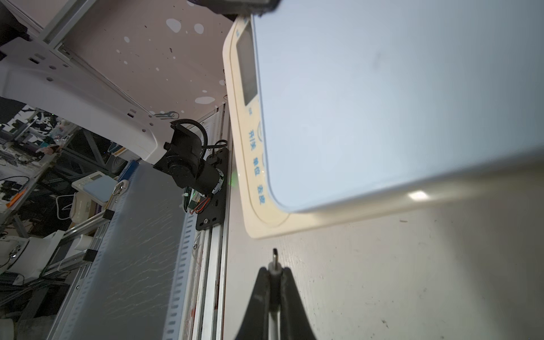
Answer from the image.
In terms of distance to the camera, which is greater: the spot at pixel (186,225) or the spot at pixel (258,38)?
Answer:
spot at pixel (186,225)
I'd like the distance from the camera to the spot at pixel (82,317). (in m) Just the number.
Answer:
0.472
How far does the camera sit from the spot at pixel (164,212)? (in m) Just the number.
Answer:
0.514
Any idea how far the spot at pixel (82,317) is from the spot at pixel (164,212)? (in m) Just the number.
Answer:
0.296
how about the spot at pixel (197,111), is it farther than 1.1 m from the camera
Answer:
No
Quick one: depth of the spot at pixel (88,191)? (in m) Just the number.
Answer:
0.940
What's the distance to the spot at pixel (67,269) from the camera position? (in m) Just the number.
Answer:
0.600
